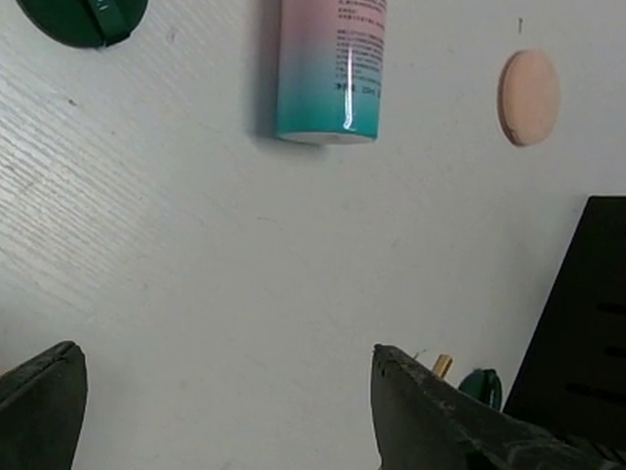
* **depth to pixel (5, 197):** 20.7 cm
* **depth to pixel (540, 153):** 45.0 cm
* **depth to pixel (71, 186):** 22.4 cm
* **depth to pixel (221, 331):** 27.3 cm
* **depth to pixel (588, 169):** 50.2 cm
